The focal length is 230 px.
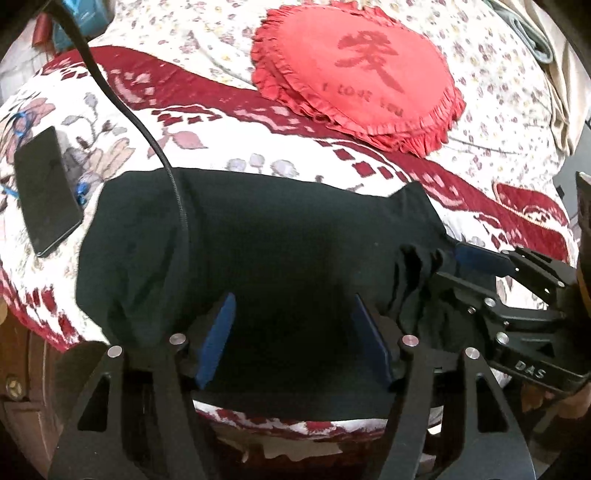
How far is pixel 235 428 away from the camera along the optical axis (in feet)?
0.529

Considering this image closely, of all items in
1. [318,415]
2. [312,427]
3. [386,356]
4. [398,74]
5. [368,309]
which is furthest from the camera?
[398,74]

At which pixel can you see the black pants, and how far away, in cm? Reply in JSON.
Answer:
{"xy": [258, 236], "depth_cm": 14.8}

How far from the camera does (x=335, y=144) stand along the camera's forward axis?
0.891 ft

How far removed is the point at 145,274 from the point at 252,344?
3.23 inches

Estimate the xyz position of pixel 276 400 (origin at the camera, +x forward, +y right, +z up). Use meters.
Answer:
(0.126, -0.011, -0.106)

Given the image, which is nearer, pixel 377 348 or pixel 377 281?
pixel 377 348

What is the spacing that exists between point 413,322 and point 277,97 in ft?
1.180

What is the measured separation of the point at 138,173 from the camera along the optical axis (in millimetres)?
137

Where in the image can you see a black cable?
[143,127]

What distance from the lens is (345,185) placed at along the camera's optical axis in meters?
0.234

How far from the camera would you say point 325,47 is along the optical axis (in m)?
0.261

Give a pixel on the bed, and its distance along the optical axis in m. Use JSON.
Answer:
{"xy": [229, 133], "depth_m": 0.241}

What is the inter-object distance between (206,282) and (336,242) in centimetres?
9.4

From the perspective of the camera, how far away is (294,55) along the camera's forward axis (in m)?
0.273

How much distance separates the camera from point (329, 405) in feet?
0.432

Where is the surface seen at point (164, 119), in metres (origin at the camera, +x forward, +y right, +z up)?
(0.251, -0.181, 0.173)

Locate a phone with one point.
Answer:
(45, 192)

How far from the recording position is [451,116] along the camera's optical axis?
13.19 inches

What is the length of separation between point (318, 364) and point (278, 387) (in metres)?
0.031

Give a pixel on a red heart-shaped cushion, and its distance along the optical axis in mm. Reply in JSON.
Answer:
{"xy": [361, 69], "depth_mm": 268}

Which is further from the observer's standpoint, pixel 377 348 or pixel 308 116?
pixel 308 116
